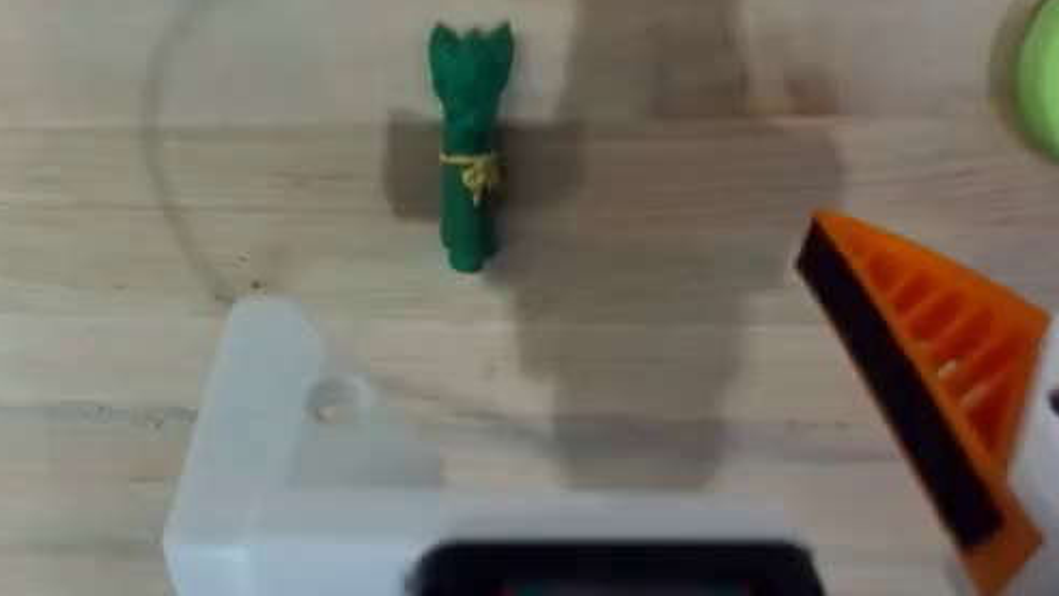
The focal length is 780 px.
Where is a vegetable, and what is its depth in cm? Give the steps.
Position in the image: (472, 145)
Opposite edges: (472, 29), (472, 272)
Span in pixels = 272 - 29 = 243 px
Actual span ≈ 9.8 cm
Depth = focal length · actual span / span in pixels = 780 · 9.8 / 243 = 31.5 cm
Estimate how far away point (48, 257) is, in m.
0.38
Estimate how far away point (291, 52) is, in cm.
34.1
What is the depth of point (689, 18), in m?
0.32
